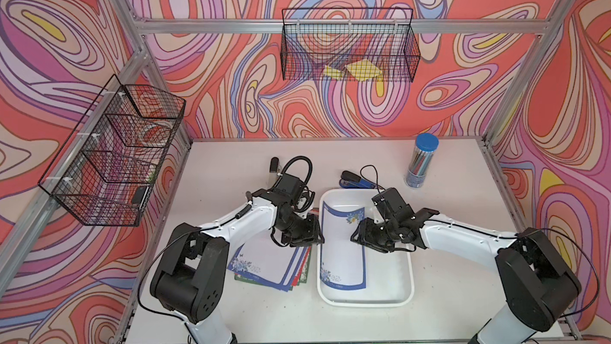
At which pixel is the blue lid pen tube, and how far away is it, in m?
(427, 145), 0.944 m
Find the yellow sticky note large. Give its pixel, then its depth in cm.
(363, 70), 92.5 cm
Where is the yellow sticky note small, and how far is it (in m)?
(336, 74), 0.850 m
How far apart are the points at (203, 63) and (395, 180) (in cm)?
74.6
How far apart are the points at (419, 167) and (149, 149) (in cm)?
78.7
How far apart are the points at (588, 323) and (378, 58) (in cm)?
92.9
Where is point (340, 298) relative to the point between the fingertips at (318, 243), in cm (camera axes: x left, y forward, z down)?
-6.1, -2.4, 14.3
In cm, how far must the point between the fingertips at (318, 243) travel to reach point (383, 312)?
24.7
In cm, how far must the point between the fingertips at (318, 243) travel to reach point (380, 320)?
25.3
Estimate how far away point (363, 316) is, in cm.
82.3
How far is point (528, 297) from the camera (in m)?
0.46
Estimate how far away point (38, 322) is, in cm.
61.7
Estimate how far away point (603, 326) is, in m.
0.76
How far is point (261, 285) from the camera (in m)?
0.87
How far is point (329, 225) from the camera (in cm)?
98.2
